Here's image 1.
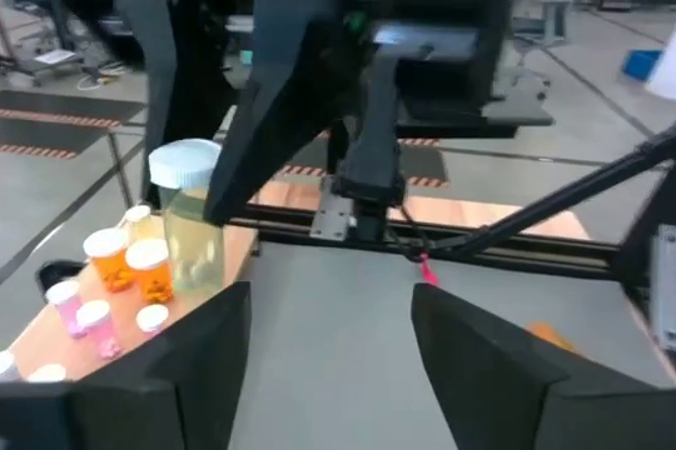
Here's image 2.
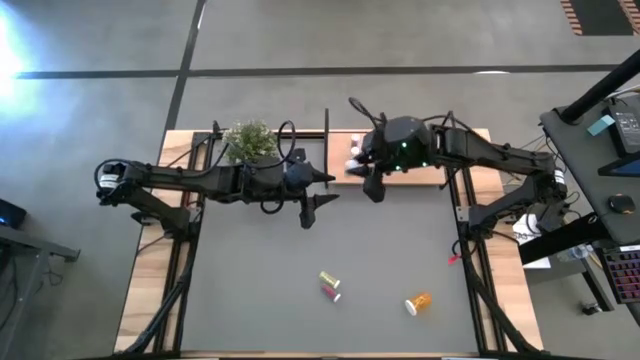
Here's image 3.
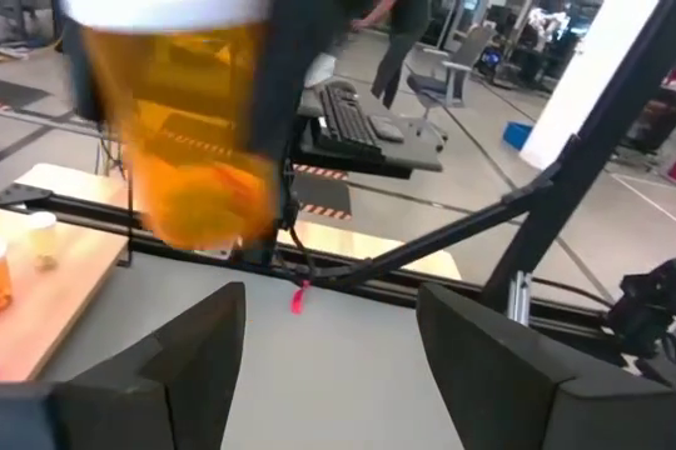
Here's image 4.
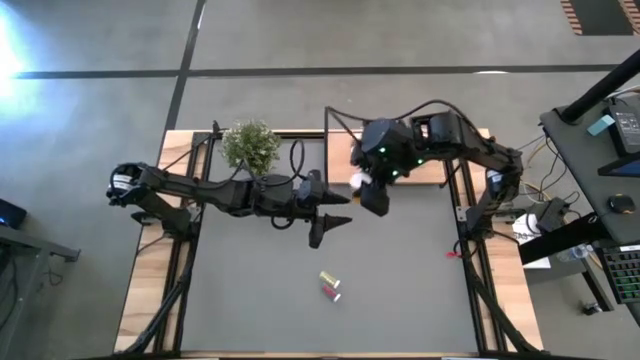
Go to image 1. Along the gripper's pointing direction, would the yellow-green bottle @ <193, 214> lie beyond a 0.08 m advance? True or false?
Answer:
False
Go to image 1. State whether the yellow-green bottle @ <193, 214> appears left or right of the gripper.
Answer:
Left
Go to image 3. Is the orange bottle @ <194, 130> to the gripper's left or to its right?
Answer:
Left
